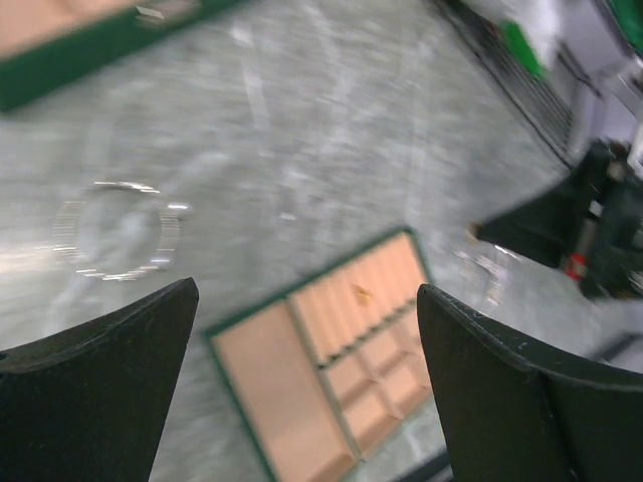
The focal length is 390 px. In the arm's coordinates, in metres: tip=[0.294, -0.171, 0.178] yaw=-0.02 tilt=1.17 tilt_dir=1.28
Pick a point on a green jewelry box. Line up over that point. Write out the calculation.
Green jewelry box: pixel (54, 40)
Spot straight below the gripper: (191, 305)
Gap right in the picture ≈ -0.101 m
Gap up in the picture ≈ 0.135 m
Picture right, in the arm's axes = (cos(yaw), sin(yaw)) = (cos(-0.02), sin(-0.02)) = (1.000, -0.020)
Picture up, in the arm's axes = (-sin(yaw), cos(yaw)) = (0.020, 1.000)
Move = gap right × picture right + gap up × picture up = -0.101 × (1.000, -0.020) + 0.135 × (0.020, 1.000) = (-0.098, 0.137) m
New position = tip + move = (0.294, -0.171) + (-0.098, 0.137) = (0.196, -0.034) m
Length of the move = √((-0.098)² + 0.137²) = 0.168 m
Lined up before the move (within 0.02 m)? 0.168 ≥ 0.02, so no
